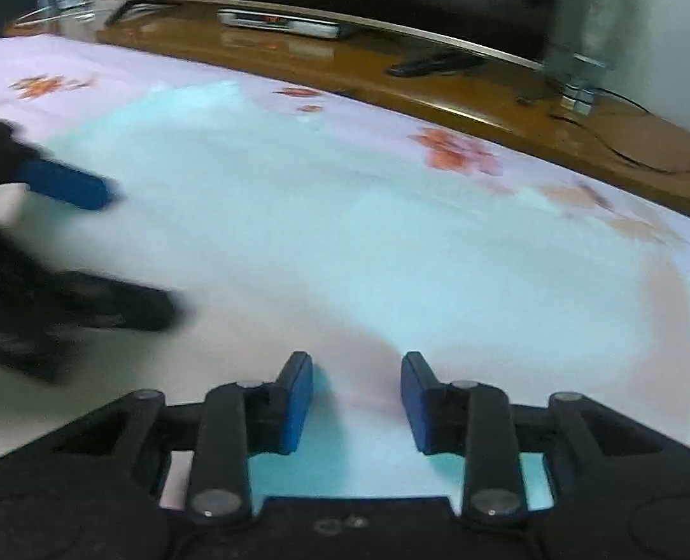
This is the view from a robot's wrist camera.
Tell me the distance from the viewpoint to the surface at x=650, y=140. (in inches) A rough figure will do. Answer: Estimated at 27 inches.
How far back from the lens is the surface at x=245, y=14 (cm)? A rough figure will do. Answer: Roughly 87 centimeters from the viewpoint.
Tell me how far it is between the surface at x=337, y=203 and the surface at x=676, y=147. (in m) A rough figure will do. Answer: It's about 0.77 meters.
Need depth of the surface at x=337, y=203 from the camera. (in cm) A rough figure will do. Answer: Roughly 25 centimeters from the viewpoint.
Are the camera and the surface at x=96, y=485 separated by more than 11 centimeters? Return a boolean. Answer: false
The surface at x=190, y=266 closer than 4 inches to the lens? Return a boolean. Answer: false
